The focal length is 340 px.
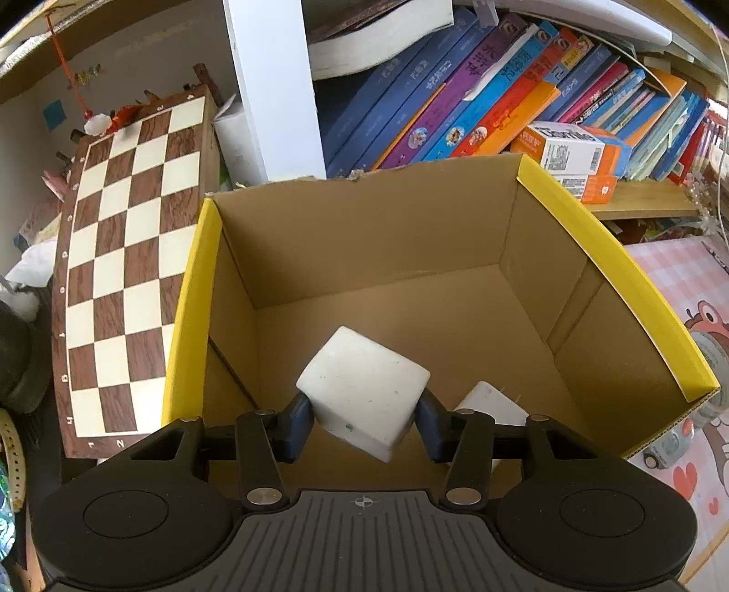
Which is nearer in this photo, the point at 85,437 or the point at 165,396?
the point at 165,396

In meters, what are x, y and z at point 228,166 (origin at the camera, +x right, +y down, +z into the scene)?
(-0.123, -0.132, 0.266)

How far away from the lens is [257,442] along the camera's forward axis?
0.267 ft

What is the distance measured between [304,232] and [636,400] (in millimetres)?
250

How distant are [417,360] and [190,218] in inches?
7.50

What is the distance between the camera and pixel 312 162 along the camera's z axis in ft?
0.669

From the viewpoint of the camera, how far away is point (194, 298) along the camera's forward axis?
5.91 inches

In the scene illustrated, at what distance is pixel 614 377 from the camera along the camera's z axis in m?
0.171

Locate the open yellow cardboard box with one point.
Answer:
(606, 255)

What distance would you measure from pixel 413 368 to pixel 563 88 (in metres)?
0.351

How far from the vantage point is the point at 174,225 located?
0.193 m

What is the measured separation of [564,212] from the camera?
0.192m

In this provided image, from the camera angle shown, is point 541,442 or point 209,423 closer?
point 541,442

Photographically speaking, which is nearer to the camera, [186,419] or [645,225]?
[186,419]

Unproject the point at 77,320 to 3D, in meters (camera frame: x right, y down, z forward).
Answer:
(-0.206, 0.004, 0.179)

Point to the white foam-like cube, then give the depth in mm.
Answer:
(365, 392), 134 mm

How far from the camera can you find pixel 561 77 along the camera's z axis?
251 millimetres

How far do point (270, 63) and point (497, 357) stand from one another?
0.257 meters

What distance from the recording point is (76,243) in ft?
0.619
